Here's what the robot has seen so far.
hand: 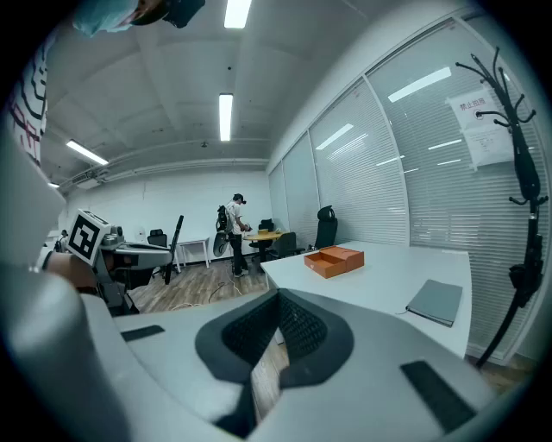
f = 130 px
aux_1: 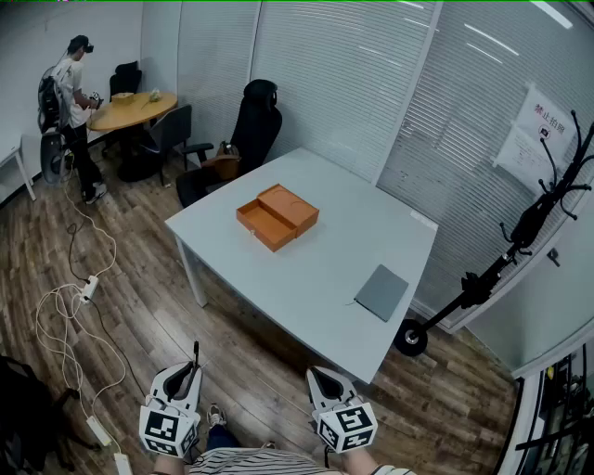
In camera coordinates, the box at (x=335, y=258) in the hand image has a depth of 0.69 m.
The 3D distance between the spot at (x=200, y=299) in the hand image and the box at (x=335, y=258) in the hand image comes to 2.05 m.
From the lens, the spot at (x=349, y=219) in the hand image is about 1.33 m away.
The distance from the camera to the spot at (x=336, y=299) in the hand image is 0.41 m.
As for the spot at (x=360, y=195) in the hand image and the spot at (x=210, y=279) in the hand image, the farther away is the spot at (x=210, y=279) in the hand image.
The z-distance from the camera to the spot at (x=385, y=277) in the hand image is 0.47 m.
